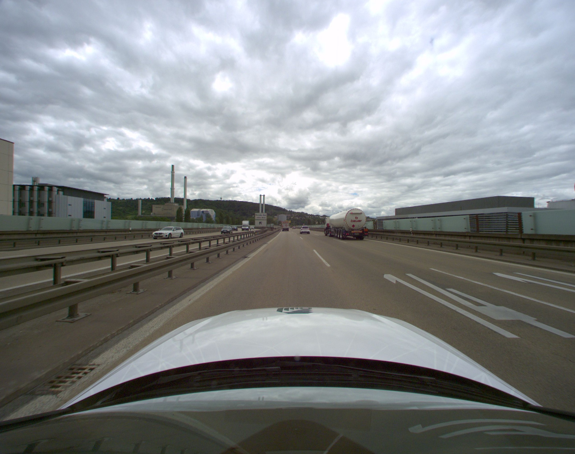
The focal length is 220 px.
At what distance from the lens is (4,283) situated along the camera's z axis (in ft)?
16.3

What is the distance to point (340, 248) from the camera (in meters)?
14.5

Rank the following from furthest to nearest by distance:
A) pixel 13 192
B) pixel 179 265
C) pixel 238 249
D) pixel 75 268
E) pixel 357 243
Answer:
pixel 13 192, pixel 357 243, pixel 238 249, pixel 75 268, pixel 179 265

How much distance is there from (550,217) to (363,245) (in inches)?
380

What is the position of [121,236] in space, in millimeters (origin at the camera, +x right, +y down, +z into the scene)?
(-17735, 1091, 22377)

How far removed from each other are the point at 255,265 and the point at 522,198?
111 metres

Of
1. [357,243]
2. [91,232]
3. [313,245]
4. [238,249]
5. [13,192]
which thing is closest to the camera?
[238,249]

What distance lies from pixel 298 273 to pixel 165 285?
3.74m

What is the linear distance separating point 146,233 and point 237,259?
22297 mm

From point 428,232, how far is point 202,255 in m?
16.7

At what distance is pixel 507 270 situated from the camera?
23.3 feet

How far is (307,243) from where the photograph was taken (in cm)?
1872

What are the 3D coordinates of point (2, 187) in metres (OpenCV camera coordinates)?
(-38.96, -5.06, 28.99)

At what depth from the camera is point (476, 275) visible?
6514 mm

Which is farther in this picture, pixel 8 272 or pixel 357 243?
pixel 357 243

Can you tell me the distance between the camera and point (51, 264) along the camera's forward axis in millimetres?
4305

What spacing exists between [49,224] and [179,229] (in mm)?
11297

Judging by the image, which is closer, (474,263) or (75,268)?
(75,268)

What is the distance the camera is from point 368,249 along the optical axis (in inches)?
548

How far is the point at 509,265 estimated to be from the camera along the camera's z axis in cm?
808

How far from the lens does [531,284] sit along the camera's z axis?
5.48 metres

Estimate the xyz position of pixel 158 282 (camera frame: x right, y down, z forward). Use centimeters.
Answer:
(-338, 143, 548)

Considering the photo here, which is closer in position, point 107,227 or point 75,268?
point 75,268
